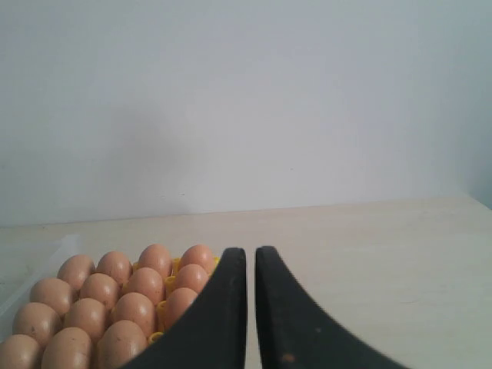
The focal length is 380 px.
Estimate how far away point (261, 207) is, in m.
0.733
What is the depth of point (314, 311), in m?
0.080
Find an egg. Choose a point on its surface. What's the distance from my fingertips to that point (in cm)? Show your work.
Where the fingertips would meet: pixel (249, 276), depth ~ 12.0 cm
Egg: pixel (36, 320), depth ~ 36.7 cm
Forward = object depth - fingertip depth = 36.7 - 12.0 = 24.7 cm
Right of the fingertips ~ -20.1 cm
Down from the fingertips ~ 11.1 cm
Straight-line distance = sqrt(forward**2 + right**2 + down**2) = sqrt(24.7**2 + (-20.1)**2 + 11.1**2) = 33.7 cm
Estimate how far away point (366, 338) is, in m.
0.410
